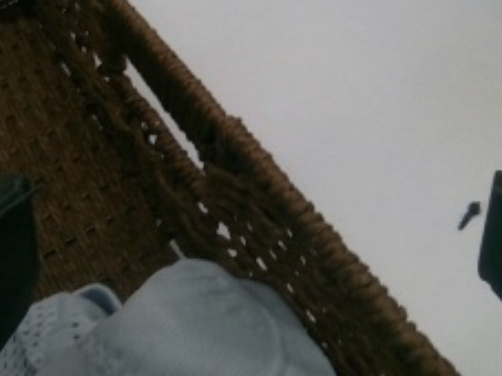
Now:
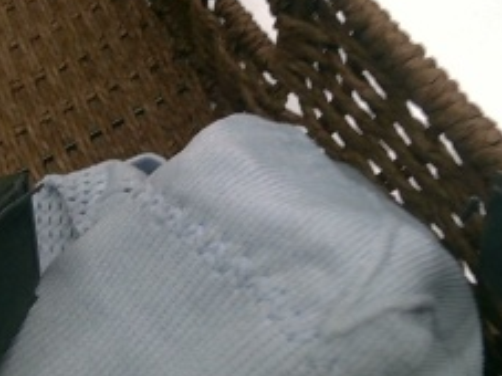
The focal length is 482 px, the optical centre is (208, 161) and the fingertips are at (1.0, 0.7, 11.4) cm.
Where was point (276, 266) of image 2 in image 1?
out of view
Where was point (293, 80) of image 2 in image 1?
[220, 213]
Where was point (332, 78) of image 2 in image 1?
[251, 215]
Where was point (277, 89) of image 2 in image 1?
[209, 218]
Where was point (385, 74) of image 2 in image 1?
[287, 220]
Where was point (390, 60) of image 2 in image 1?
[289, 212]
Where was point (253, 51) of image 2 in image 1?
[188, 184]
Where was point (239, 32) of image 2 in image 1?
[176, 167]
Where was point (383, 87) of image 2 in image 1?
[289, 229]
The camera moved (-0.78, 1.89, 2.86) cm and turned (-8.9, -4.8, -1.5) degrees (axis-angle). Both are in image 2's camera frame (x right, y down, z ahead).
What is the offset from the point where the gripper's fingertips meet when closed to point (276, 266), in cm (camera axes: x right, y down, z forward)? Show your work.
In image 1: out of view, so can't triangulate
Estimated depth: about 7.9 cm
Right of the camera = (x - centre x) * depth / focal length = (276 - 208) * 7.9 / 482 = 1.1 cm
Down from the camera = (y - centre y) * depth / focal length = (266 - 161) * 7.9 / 482 = 1.7 cm
From the fingertips = (right, down, depth) - fingertips = (1.1, 1.7, 7.9) - (1.0, 0.7, 11.4) = (0.1, 1.0, -3.5) cm
Between the fingers? maybe
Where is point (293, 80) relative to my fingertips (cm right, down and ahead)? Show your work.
In image 1: (220, 213)
Lens distortion: small
With the camera's turn undone = (220, 213) rotated by (8.9, 4.8, 1.5) degrees = (260, 139)
Disparity in y = 139 - 80 = 59 px
Pixels from centre = 139 - 161 = -22 px
Depth = (focal length * move down - pixels from centre * move ahead) / disparity = (482 * 1.89 - (-22) * 2.86) / 59 = (910.98 - (-62.92)) / 59 = 973.9 / 59 = 16.5 cm
Right of the camera = (x - centre x) * depth / focal length = (293 - 208) * 16.5 / 482 = 2.9 cm
Down from the camera = (y - centre y) * depth / focal length = (80 - 161) * 16.5 / 482 = -2.8 cm
From the fingertips = (right, down, depth) - fingertips = (2.9, -2.8, 16.5) - (1.0, 0.7, 11.4) = (1.9, -3.5, 5.1) cm
Between the fingers? no
